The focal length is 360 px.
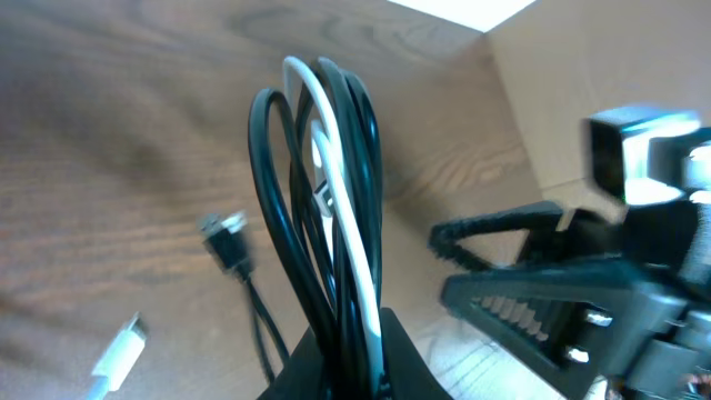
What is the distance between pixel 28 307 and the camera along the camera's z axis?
234 millimetres

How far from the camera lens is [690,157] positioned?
145 mm

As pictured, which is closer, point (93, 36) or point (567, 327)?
point (567, 327)

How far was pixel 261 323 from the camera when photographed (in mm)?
333

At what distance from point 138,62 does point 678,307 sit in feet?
1.327

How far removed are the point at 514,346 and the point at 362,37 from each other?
1.656 ft

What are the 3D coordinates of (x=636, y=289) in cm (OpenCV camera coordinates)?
(10.9, 3.5, 14.1)

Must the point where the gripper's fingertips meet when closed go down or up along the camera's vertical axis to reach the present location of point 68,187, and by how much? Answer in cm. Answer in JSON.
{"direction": "up", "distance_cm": 4.3}

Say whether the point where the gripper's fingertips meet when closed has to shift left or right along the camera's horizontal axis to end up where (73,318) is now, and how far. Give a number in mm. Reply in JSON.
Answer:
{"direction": "left", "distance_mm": 196}

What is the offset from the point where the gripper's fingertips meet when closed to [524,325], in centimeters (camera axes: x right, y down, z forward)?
(7.8, 2.4, 7.0)

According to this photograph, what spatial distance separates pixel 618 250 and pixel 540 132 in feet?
2.499

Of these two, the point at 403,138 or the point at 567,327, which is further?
the point at 403,138

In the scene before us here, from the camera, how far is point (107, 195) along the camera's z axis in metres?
0.279

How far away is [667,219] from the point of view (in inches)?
6.38

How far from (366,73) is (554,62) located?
1.714 feet

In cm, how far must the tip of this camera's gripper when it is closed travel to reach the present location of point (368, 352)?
2.7

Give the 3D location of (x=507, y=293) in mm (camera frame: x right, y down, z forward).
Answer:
(66, 41, 159)

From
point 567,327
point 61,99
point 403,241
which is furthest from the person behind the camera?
point 403,241

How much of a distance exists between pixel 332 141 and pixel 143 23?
0.351 metres

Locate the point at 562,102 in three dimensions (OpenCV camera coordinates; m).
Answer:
(0.460, -0.220, 0.807)

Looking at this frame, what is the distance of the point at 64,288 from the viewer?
9.75 inches

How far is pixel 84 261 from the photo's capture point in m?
0.259

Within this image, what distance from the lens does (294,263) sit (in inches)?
2.66

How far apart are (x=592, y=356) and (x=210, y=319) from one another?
0.902 ft

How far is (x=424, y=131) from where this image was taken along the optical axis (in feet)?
1.964

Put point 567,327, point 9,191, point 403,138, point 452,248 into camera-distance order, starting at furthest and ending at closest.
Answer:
point 403,138 → point 9,191 → point 452,248 → point 567,327
